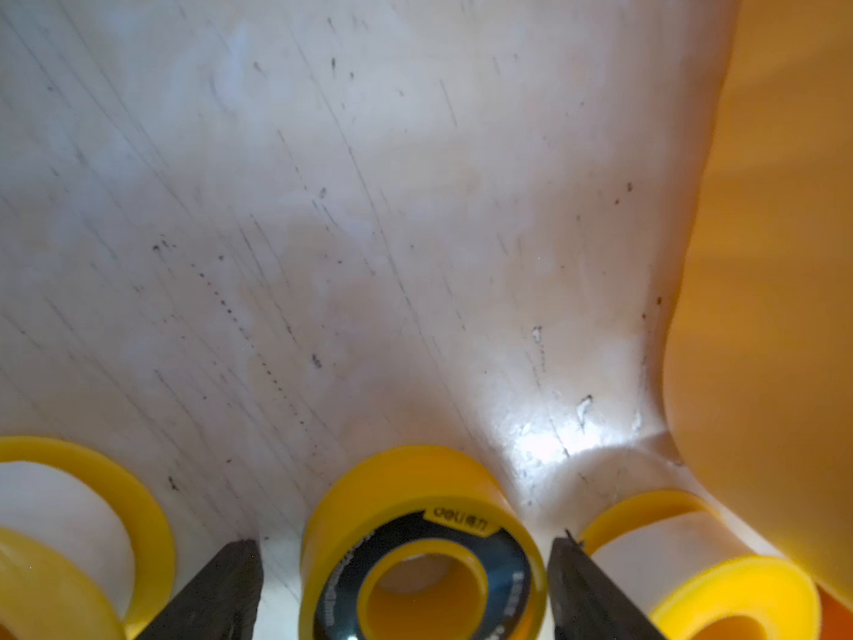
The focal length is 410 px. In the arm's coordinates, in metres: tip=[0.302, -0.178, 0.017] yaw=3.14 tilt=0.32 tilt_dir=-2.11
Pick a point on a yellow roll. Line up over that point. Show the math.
Yellow roll: pixel (731, 602)
Spot straight below the gripper: (390, 554)
Error right in the picture ≈ 0.072 m
Error up in the picture ≈ -0.004 m
Picture right, in the arm's axes = (cos(yaw), sin(yaw)) = (cos(3.14), sin(3.14)) = (-1.000, 0.002)
Picture up, in the arm's axes = (-sin(yaw), cos(yaw)) = (-0.002, -1.000)
Move = error right × picture right + error up × picture up = 0.072 × (-1.000, 0.002) + (-0.004) × (-0.002, -1.000) = (-0.072, 0.004) m
New position = tip + move = (0.302, -0.178) + (-0.072, 0.004) = (0.230, -0.174) m
Distance to move = √((-0.072)² + 0.004²) = 0.072 m
Lined up before moving (within 0.02 m)? 0.072 ≥ 0.02, so no
